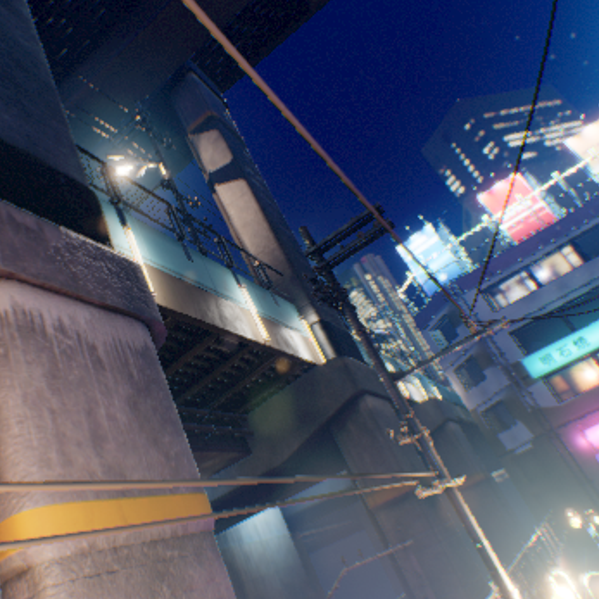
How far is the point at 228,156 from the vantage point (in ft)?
75.7

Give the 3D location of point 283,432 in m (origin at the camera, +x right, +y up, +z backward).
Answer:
(-0.61, -4.41, -18.38)

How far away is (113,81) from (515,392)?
27080mm

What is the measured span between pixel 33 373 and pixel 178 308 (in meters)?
6.03

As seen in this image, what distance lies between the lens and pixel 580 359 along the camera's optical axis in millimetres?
33523

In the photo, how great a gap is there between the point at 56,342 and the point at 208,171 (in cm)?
1802

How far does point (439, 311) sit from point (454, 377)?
4.30 metres

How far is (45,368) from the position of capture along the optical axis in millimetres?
6005

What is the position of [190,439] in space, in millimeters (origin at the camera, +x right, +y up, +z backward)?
(-3233, -4107, -15805)

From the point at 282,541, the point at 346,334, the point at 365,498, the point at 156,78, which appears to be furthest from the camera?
the point at 282,541

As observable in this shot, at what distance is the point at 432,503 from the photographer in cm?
1809

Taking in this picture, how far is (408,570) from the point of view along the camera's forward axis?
15032mm

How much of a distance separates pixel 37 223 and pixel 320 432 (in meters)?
13.1

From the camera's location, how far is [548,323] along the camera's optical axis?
34.7 m

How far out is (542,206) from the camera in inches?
1414

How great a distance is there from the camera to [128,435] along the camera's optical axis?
667 centimetres

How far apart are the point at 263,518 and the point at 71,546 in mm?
24319

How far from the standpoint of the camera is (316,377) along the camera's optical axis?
18396mm

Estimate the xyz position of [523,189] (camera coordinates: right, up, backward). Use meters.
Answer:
(13.86, 6.99, -38.20)

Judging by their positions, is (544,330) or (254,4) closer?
(254,4)

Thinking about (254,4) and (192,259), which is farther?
(254,4)

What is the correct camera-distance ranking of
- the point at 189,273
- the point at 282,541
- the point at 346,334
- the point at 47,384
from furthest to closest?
1. the point at 282,541
2. the point at 346,334
3. the point at 189,273
4. the point at 47,384

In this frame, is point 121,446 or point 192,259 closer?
point 121,446
